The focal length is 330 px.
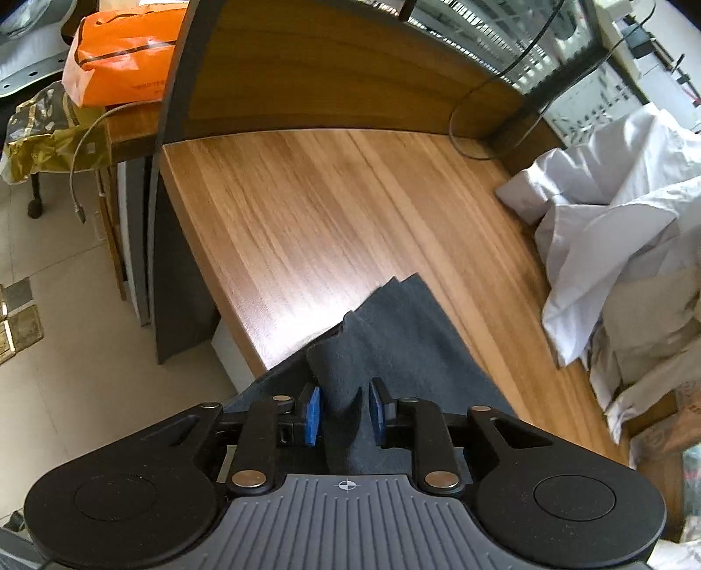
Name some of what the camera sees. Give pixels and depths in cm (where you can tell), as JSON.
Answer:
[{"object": "black cable", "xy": [455, 145]}, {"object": "dark grey garment", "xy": [394, 342], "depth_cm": 21.9}, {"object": "raised wooden back panel", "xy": [329, 66], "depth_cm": 21.4}, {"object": "wooden table", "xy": [329, 211], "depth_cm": 24.8}, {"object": "orange bag", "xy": [123, 57]}]

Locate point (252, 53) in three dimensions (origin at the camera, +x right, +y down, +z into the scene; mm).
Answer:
(-67, -166, 167)

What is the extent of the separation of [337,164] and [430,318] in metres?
0.156

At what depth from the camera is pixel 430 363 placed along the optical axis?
0.232 metres

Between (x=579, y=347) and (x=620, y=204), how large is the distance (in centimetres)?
21.6

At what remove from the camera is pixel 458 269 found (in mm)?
310

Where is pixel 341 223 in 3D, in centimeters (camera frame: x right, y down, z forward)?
(-0.7, -5.9, 25.0)

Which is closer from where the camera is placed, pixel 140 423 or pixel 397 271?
pixel 397 271

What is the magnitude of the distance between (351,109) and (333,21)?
0.114 metres

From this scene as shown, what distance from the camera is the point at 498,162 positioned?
20.92 inches

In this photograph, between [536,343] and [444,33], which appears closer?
[444,33]

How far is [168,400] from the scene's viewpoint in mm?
707

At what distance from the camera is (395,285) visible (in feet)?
0.802

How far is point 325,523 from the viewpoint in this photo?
0.047 meters

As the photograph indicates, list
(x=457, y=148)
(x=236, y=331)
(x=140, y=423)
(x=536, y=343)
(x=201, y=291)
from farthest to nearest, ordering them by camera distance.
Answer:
(x=140, y=423) > (x=201, y=291) > (x=457, y=148) > (x=536, y=343) > (x=236, y=331)

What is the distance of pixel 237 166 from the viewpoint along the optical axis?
21.9 cm

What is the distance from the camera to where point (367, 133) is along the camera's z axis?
0.324 meters

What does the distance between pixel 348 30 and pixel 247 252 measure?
0.184m
